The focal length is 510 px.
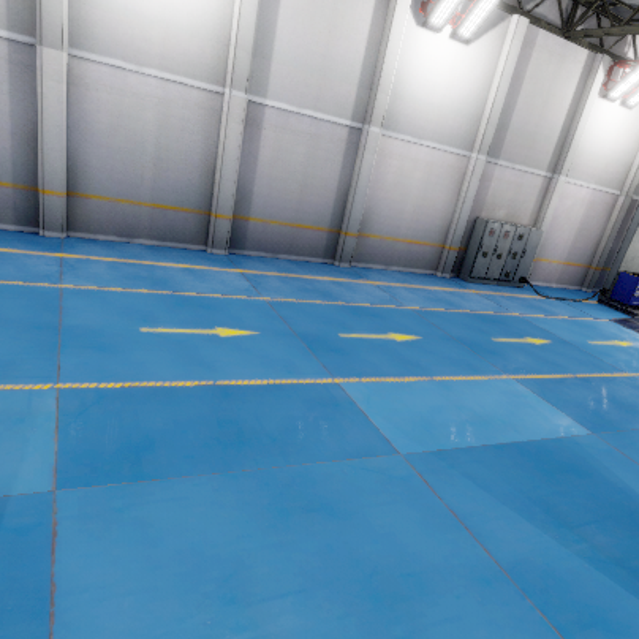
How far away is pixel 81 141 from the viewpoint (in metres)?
12.4

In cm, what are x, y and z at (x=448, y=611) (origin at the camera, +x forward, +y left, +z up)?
(429, -116, -262)

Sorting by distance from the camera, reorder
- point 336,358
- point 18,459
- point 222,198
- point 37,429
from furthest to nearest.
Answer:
point 222,198 → point 336,358 → point 37,429 → point 18,459

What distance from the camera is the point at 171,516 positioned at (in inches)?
189

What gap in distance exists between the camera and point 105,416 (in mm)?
6132

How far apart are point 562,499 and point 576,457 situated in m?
1.36

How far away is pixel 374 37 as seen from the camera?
14.2 m

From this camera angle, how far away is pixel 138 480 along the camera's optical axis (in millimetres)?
5189

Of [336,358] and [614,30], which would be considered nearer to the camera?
[336,358]

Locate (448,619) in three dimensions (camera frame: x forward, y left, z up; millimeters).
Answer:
(4212, -1139, -2646)

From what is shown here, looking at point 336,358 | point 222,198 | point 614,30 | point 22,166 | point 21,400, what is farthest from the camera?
point 614,30

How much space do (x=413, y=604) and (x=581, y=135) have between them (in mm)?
18370

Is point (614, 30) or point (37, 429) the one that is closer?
point (37, 429)

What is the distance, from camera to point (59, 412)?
6.05 metres

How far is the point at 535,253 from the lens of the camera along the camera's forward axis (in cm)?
1868

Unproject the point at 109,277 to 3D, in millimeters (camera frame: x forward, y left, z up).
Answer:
(10822, 4317, 818)

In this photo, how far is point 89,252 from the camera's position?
12.2 meters

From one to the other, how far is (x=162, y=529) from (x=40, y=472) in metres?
1.43

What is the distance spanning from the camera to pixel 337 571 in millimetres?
4503

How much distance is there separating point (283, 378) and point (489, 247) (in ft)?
39.9

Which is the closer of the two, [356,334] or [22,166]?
[356,334]

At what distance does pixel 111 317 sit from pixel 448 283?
11.4 metres

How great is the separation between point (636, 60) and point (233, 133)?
13.6m
